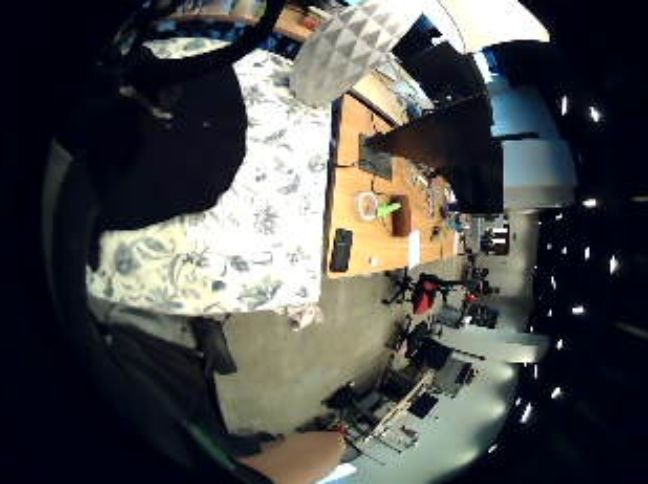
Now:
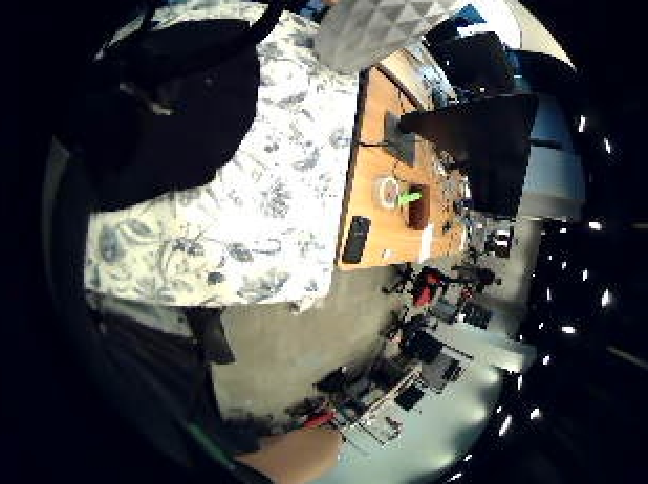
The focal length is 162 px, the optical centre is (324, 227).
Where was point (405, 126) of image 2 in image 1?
[378, 145]
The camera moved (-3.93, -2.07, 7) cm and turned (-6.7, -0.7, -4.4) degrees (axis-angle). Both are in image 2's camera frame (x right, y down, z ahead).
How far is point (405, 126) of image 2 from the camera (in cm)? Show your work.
In image 1: (378, 145)
Lens distortion: too large to triangulate
Depth by eye ≈ 49.3 cm
